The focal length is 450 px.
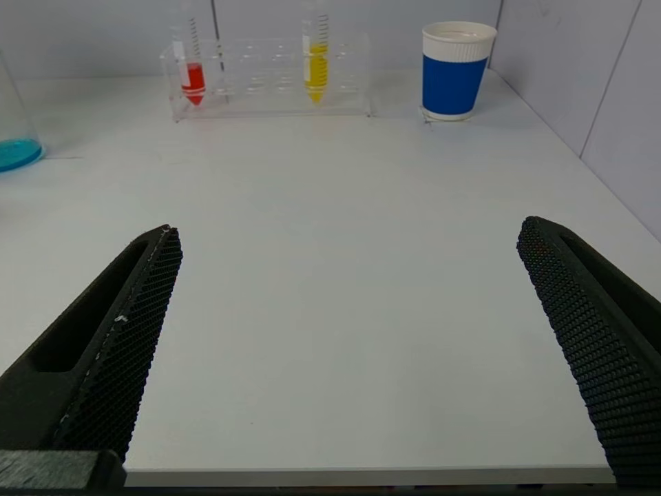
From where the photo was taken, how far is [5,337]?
27.1 centimetres

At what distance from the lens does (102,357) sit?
7.8cm

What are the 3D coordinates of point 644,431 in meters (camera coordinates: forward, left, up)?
(0.076, -0.053, -0.031)

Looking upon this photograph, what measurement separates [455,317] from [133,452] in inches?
7.72

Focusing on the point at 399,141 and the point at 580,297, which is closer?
the point at 580,297

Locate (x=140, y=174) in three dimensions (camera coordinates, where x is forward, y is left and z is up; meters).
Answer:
(0.429, 0.185, 0.071)

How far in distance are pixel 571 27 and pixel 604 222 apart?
224 mm

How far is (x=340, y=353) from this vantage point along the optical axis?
261 mm

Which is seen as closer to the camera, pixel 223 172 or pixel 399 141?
pixel 223 172

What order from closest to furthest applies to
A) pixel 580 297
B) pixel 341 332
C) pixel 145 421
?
pixel 580 297 < pixel 145 421 < pixel 341 332

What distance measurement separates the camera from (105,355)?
0.078m

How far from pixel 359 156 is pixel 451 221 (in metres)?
0.133

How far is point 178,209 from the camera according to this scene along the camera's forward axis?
0.383 m

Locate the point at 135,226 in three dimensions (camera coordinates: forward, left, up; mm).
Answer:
(363, 161, 18)

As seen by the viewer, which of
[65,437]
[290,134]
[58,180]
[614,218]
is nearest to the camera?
[65,437]

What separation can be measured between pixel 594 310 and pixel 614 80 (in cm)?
39.0

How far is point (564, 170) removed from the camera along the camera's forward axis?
42.9 centimetres

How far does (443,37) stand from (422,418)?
1.420 feet

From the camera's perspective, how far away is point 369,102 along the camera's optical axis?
540 millimetres

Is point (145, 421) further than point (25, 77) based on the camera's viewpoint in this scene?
No

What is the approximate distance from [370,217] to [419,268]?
0.071m

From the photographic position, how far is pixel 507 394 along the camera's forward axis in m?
0.240

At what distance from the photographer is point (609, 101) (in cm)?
39.9
